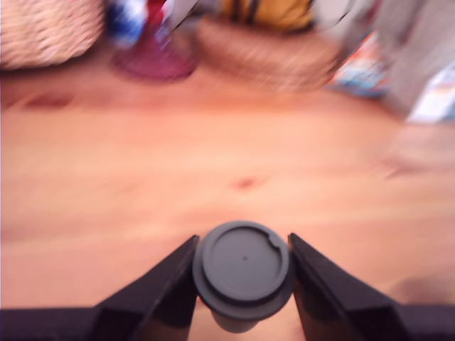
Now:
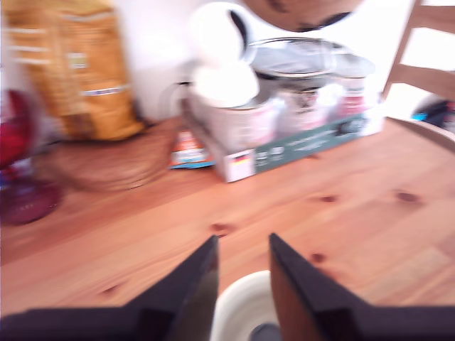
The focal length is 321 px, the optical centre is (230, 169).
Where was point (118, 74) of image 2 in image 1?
out of view
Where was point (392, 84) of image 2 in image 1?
out of view
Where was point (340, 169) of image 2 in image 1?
out of view
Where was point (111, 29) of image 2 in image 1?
out of view
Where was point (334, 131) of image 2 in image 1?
out of view
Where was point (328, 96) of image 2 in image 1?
out of view
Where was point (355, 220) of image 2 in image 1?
out of view
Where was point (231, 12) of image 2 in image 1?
out of view
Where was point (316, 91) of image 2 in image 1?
out of view
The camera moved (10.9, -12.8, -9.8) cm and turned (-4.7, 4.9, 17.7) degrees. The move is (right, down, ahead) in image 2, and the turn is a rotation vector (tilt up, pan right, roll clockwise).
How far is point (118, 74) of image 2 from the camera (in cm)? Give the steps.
Same point in image 1: out of view, so can't triangulate
Depth ≈ 51.8 cm
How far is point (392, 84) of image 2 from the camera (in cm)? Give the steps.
Same point in image 1: out of view, so can't triangulate
Depth ≈ 98.6 cm
